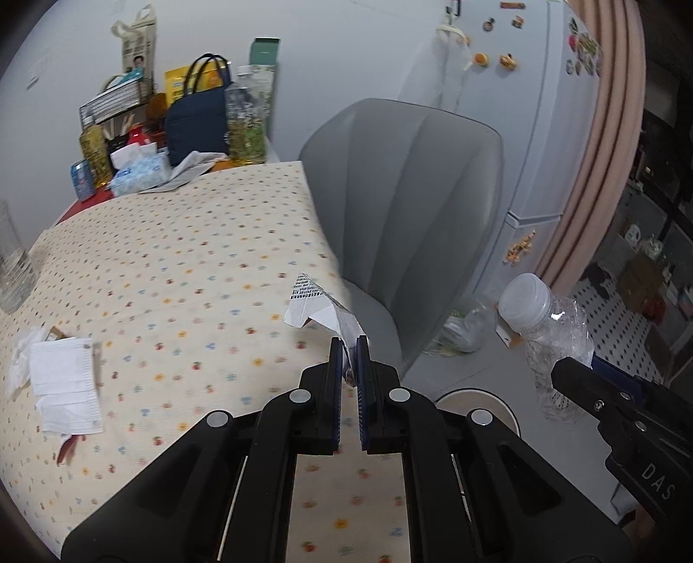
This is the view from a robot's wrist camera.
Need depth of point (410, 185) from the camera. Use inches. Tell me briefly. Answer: The distance from the camera to point (410, 185) is 20.5 in.
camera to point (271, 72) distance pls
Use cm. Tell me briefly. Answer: Point (271, 72) is at a depth of 65.5 cm.
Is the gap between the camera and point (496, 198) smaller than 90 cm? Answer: Yes
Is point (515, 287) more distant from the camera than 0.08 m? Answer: Yes
